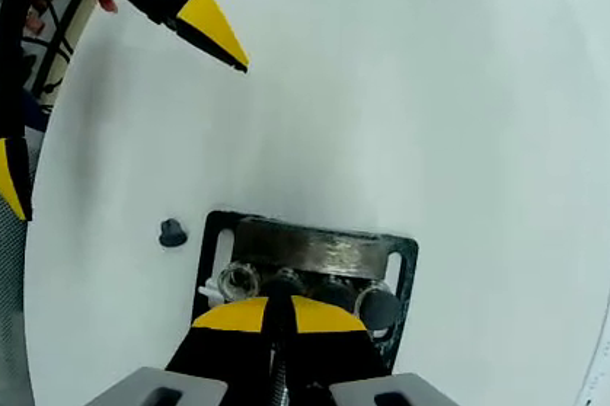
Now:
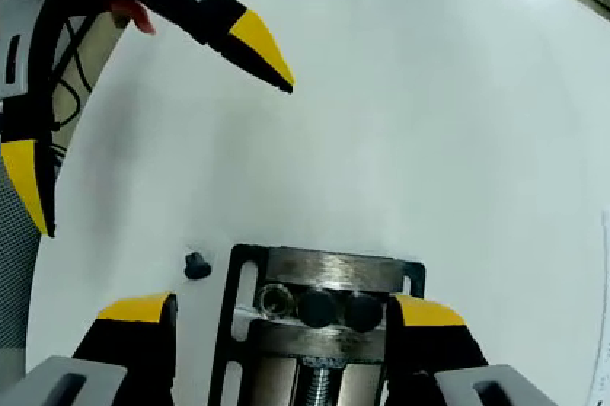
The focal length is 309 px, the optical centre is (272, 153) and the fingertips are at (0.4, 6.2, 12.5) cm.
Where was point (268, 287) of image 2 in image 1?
[234, 266]
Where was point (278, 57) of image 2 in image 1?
[231, 37]
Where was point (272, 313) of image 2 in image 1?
[237, 293]
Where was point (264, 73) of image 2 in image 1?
[217, 53]
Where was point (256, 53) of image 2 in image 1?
[205, 35]
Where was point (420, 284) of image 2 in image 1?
[410, 263]
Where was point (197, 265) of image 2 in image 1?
[172, 232]
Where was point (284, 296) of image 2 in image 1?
[250, 276]
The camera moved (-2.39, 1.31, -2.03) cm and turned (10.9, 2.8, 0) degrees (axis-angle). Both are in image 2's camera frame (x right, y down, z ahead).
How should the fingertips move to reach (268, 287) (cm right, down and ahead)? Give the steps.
Same point in image 1: (234, 266)
Lens distortion: small
With the camera's turn undone = (234, 266) rotated by (-10.9, -2.8, 0) degrees = (214, 340)
Parallax in x = 214 − 268 = -54 px
Pixels from centre = 214 − 272 = -58 px
Depth = (focal length × move right − pixels from centre × move ahead) / parallax = (309 × (-2.39) − (-58) × (-2.03)) / (-54) = (-738.51 − 117.74) / (-54) = -856.25 / (-54) = 15.9 cm
Right of the camera ≈ -0.2 cm
Down from the camera ≈ 7.4 cm
Offset = (right, down, depth) − fingertips = (-0.2, 7.4, 15.9) − (0.4, 6.2, 12.5) = (-0.6, 1.2, 3.4) cm
Is that point where the fingertips would close? no
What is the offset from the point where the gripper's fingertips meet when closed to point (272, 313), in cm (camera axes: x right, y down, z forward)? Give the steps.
Same point in image 1: (237, 293)
Lens distortion: noticeable, but triangulation still works here
With the camera's turn undone = (237, 293) rotated by (-10.9, -2.8, 0) degrees = (217, 373)
Parallax in y = 373 − 313 = 60 px
Pixels from centre = 373 − 153 = 220 px
Depth = (focal length × move down − pixels from centre × move ahead) / parallax = (309 × 1.31 − 220 × (-2.03)) / 60 = (404.79 − (-446.6)) / 60 = 851.39 / 60 = 14.2 cm
Right of the camera ≈ 0.0 cm
Down from the camera ≈ 8.1 cm
Offset = (right, down, depth) − fingertips = (0.0, 8.1, 14.2) − (0.4, 6.2, 12.5) = (-0.4, 1.9, 1.7) cm
Is that point where the fingertips would close? no
